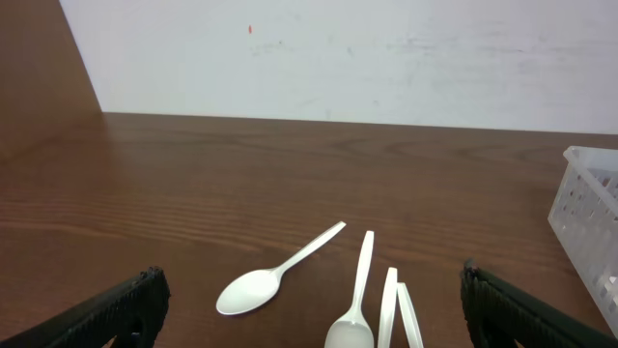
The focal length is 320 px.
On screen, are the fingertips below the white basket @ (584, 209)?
Yes
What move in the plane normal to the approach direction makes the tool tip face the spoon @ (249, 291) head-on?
53mm to the left, 141mm down
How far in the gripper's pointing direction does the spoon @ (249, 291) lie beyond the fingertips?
131mm
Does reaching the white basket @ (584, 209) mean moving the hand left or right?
Right
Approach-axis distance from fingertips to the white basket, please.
180mm
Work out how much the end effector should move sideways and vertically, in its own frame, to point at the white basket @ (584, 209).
260mm to the right, 87mm down
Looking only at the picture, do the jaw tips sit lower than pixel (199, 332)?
No
